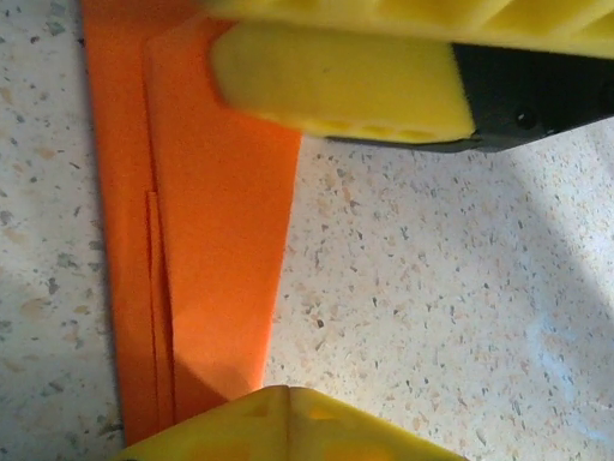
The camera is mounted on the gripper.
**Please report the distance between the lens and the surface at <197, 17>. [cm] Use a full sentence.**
The distance from the camera to the surface at <197, 17> is 11.0 cm.

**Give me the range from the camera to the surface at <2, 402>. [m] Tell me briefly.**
The surface at <2, 402> is at a depth of 0.069 m.

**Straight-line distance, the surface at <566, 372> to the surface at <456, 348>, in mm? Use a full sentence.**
The vector from the surface at <566, 372> to the surface at <456, 348> has a length of 80 mm.

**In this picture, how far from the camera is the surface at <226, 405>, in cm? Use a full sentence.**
Measured from the camera, the surface at <226, 405> is 8.0 cm away.

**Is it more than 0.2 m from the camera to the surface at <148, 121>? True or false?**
false

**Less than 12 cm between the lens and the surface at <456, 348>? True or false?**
false

